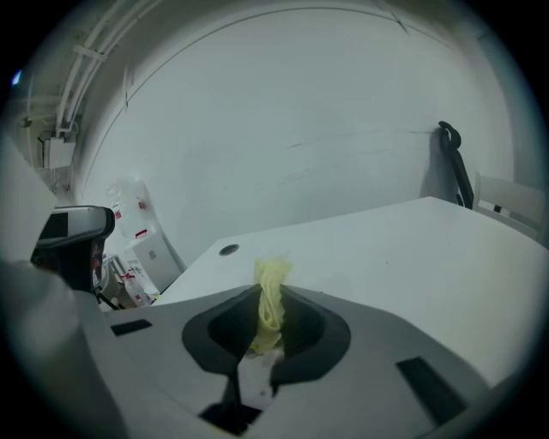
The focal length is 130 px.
What's the range from the camera to point (x=377, y=257)?
192 mm
the depth at point (x=234, y=230)?
756 mm
Point (x=347, y=285) and point (x=325, y=192): how much farther off is the second one?
448 mm
Tell me the distance from the viewpoint to point (x=173, y=198).
759 mm
Depth of point (x=244, y=212) from the viewer?
710 mm
Point (x=173, y=198) and point (x=222, y=200): distance?
401 mm
What depth does the camera see point (x=222, y=200) at?
707 mm
Straight-line distance, point (x=377, y=257) to point (x=325, y=192)?
475 mm
